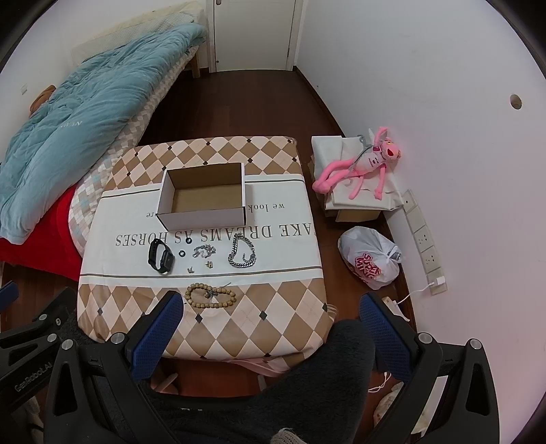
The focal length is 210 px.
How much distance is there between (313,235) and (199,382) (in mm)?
692

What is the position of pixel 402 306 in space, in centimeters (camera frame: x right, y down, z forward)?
(60.2, 34.0, 78.6)

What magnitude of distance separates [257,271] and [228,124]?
1.230 m

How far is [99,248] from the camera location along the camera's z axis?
386 millimetres

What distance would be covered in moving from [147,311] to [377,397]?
1.002m

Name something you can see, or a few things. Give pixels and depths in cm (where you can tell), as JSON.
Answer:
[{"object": "cloth-covered table", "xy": [283, 273], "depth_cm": 40.6}, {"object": "open white cardboard box", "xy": [204, 196], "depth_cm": 47.1}, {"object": "thick silver chain", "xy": [242, 255]}, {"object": "white plastic bag", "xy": [370, 258], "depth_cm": 73.3}, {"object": "thin silver chain", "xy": [204, 252]}, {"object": "pink plush toy", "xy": [362, 164], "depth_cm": 84.1}]

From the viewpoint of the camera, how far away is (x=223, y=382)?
2.073 ft

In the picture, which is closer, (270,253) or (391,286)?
(270,253)

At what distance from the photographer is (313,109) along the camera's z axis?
1479 millimetres

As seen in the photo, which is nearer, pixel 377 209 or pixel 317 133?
pixel 377 209

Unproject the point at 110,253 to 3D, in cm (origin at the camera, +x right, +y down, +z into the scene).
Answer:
(-37.6, 5.0, 38.4)

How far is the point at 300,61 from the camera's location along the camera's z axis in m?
1.669

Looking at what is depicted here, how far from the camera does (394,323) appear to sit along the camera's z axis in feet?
0.246

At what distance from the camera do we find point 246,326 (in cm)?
35.5

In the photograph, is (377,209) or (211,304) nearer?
(211,304)

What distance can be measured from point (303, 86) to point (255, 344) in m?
2.151

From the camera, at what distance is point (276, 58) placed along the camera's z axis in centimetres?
173.1

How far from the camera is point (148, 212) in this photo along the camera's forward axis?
44.2cm
